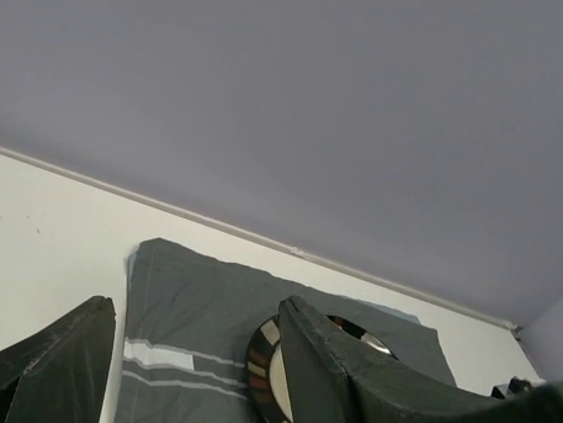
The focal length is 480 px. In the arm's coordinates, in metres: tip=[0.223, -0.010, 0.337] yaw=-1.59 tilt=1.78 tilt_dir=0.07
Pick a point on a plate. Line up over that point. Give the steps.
Plate: at (267, 371)
Spot straight below the gripper: below the picture
Error right in the picture ≈ 0.207 m
Error up in the picture ≈ 0.252 m
Picture right, in the arm's axes = (cos(yaw), sin(yaw)) = (cos(-1.59), sin(-1.59)) = (-0.019, -1.000)
Picture up, in the arm's axes = (-sin(yaw), cos(yaw)) = (1.000, -0.019)
Move = error right × picture right + error up × picture up = 0.207 × (-0.019, -1.000) + 0.252 × (1.000, -0.019) = (0.248, -0.212) m
Goal = tip + move = (0.223, -0.010) + (0.248, -0.212) = (0.471, -0.222) m
Distance to move = √(0.248² + (-0.212)²) = 0.326 m
Lined up before moving (within 0.02 m)? 0.326 ≥ 0.02, so no
